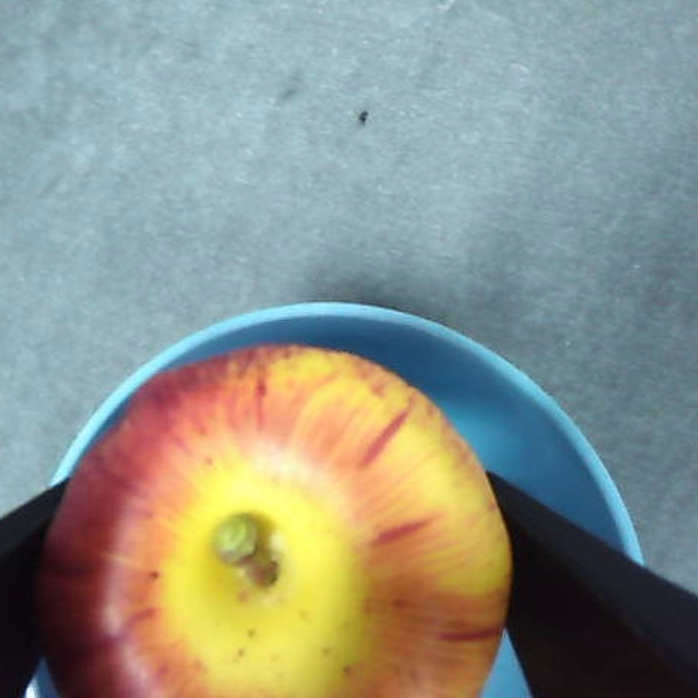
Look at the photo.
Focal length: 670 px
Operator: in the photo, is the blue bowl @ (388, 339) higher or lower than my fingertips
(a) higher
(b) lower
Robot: (a)
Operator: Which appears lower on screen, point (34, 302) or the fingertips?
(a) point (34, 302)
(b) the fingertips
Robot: (b)
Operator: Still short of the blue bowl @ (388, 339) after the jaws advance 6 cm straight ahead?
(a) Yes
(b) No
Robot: (b)
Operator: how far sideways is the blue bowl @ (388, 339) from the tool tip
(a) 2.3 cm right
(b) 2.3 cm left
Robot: (a)
